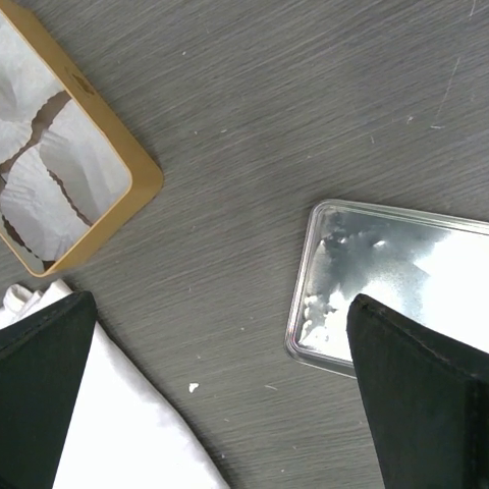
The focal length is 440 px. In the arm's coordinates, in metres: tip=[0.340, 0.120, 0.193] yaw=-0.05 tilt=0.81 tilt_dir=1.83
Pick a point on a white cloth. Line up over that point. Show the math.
White cloth: pixel (133, 448)
Where the gripper would land: (295, 249)
Offset right in the image ≈ -0.127 m
Offset up in the image ≈ -0.170 m
Image right, in the arm's axes = (cos(yaw), sin(yaw)) = (cos(-0.05), sin(-0.05)) = (0.999, -0.050)
Image up, in the arm's axes = (-sin(yaw), cos(yaw)) = (0.050, 0.999)
Move = offset right × image right + offset up × image up = -0.127 × (0.999, -0.050) + (-0.170) × (0.050, 0.999) = (-0.135, -0.163) m
New position = tip + move = (0.340, 0.120) + (-0.135, -0.163) = (0.205, -0.043) m
Length of the move = √((-0.135)² + (-0.163)²) = 0.212 m
Already lined up (within 0.02 m)? 0.212 ≥ 0.02, so no
